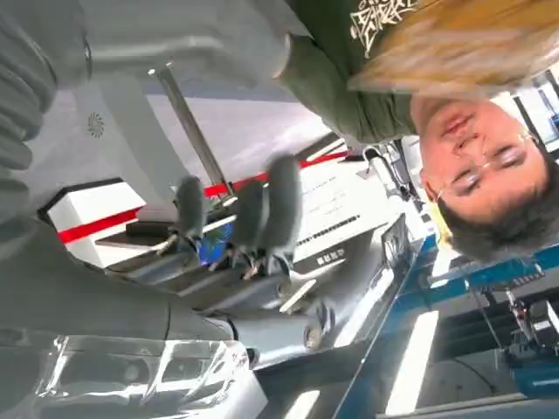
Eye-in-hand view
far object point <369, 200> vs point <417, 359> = point <369, 200>
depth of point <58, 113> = 2.29 meters
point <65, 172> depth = 2.97 meters
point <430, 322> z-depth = 3.32 meters
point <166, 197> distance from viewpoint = 1.33 meters
